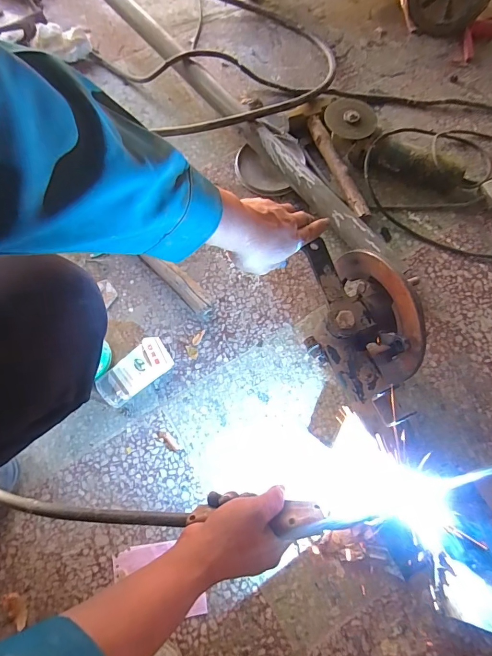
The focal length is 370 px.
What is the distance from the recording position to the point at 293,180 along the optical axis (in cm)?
73.7

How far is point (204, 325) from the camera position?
67.6 centimetres

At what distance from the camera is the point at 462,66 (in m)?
0.916

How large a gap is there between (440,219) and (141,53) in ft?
2.701

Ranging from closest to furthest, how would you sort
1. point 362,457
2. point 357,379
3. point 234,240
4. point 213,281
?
point 234,240, point 357,379, point 362,457, point 213,281

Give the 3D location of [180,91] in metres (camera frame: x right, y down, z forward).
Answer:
(-0.154, -0.556, 0.881)

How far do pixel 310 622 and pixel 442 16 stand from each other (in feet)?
4.322

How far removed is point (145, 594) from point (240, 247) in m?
0.353

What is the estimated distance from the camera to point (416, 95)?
0.880 m

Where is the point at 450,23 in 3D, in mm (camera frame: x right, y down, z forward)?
(503, -751, 923)

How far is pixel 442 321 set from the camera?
2.242 feet

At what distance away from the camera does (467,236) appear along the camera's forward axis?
746 mm

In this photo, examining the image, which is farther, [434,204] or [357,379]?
[434,204]

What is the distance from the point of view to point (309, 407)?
0.628 metres

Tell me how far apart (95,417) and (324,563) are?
1.381ft

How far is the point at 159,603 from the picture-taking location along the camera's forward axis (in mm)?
323

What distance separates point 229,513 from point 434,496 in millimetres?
286

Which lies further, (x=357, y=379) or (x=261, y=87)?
(x=261, y=87)

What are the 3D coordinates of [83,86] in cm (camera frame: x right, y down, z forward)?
(-11.1, -16.5, 25.6)

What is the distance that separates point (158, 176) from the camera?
1.001 ft

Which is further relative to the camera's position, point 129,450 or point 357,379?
point 129,450

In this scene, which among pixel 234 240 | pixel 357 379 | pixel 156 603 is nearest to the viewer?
pixel 156 603

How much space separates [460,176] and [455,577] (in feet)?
2.250
